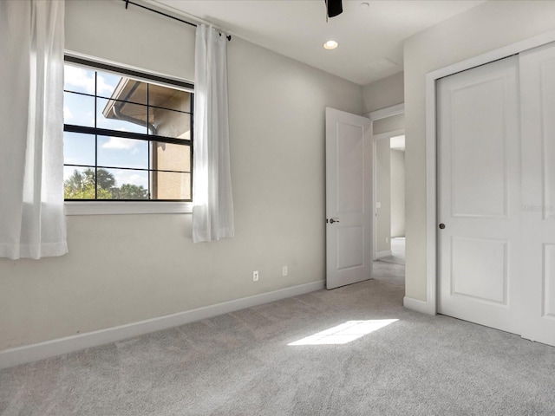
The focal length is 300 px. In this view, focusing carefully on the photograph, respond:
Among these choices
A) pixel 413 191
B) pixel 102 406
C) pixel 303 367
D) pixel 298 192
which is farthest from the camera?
pixel 298 192

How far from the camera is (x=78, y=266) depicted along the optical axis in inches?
95.3

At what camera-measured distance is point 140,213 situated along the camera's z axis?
2688mm

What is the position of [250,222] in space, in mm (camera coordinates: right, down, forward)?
(-304, 159, 3381)

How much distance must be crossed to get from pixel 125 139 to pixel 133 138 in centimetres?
7

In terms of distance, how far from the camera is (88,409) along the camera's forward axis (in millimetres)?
1713

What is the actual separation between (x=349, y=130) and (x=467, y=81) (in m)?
1.59

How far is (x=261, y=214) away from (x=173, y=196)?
3.24 ft

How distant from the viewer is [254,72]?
3.40 m

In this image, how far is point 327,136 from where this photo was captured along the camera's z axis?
399cm

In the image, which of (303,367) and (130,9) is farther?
(130,9)

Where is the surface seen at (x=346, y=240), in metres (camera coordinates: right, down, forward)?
(0.95, 0.45, 4.19)

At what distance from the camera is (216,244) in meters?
3.13

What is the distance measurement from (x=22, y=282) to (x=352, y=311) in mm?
2875

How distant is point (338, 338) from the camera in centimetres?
255

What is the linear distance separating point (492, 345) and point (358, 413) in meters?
1.47

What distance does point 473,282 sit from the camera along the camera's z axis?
2.84m

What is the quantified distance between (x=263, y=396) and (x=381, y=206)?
18.0ft

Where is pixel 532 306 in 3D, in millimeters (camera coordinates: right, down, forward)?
(2068, 797, 2459)

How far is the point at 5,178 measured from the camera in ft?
6.84

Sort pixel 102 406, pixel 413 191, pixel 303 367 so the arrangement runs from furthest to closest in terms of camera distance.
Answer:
pixel 413 191 → pixel 303 367 → pixel 102 406

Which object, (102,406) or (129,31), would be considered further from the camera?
(129,31)

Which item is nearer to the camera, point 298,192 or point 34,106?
point 34,106
